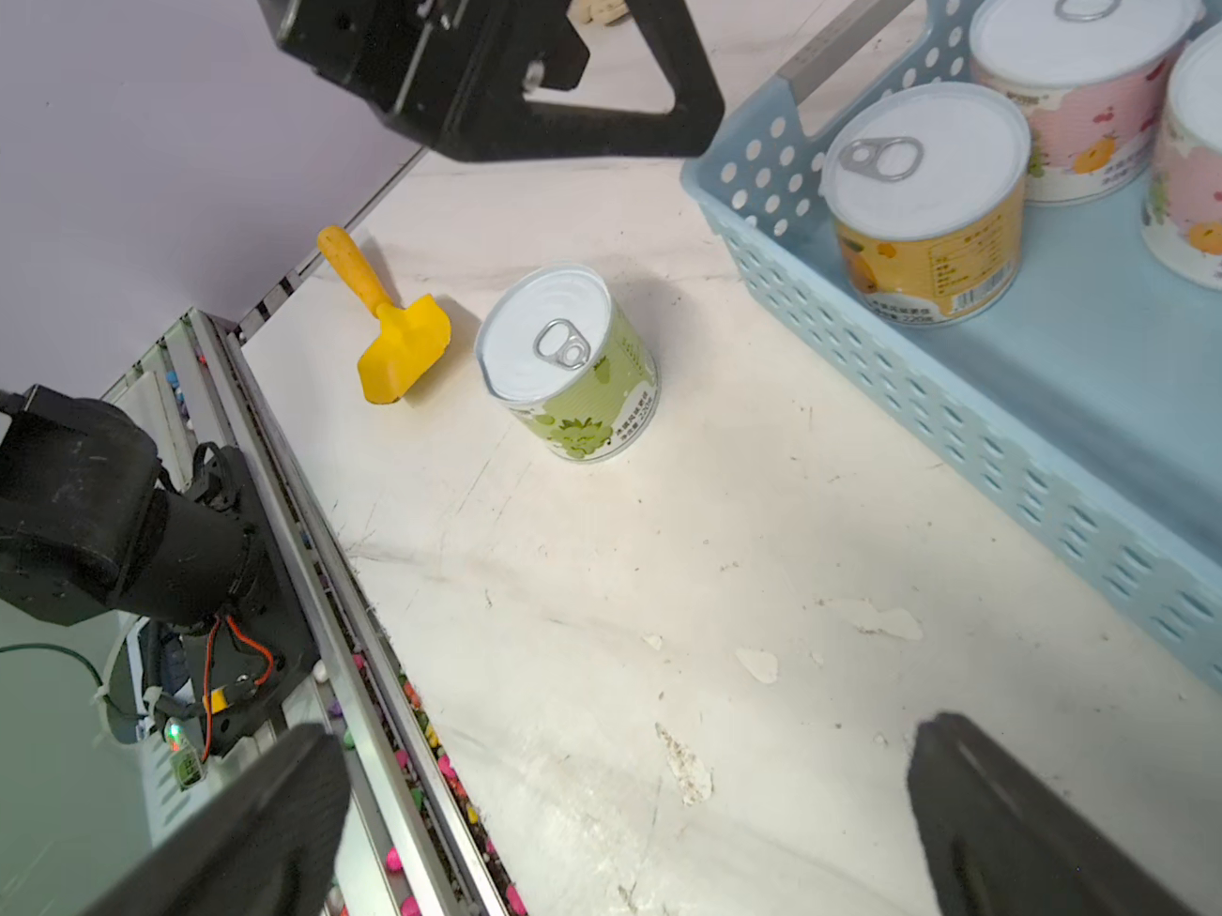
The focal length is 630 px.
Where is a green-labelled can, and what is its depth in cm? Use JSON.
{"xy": [559, 348], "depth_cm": 29.3}
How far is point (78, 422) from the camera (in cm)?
30.7
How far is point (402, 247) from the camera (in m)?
0.508
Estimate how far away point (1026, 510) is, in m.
0.216
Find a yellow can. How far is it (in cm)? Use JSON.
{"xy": [923, 180], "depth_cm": 25.1}
